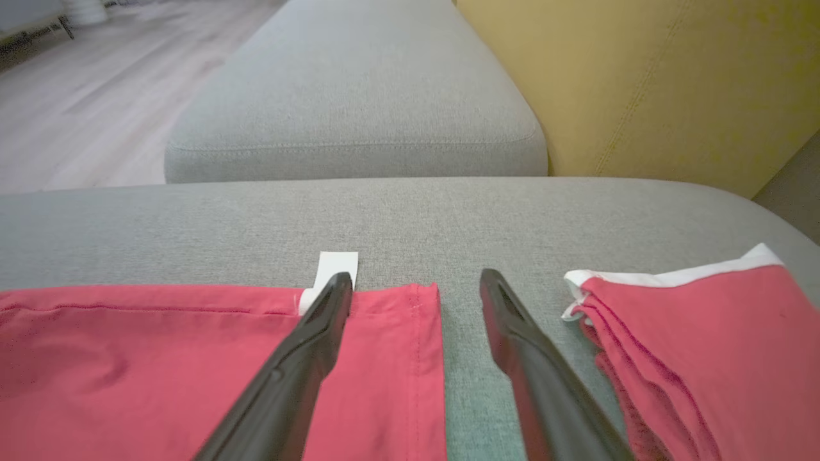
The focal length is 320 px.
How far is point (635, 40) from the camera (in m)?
0.327
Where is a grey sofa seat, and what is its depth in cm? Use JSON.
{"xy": [366, 91], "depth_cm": 44.7}
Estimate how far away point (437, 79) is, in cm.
48.4
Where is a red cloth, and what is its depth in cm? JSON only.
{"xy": [132, 360], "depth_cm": 15.6}
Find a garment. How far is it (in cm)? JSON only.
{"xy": [705, 331], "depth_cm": 14.1}
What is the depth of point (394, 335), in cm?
16.5
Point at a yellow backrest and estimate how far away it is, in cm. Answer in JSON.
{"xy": [667, 84], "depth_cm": 32.6}
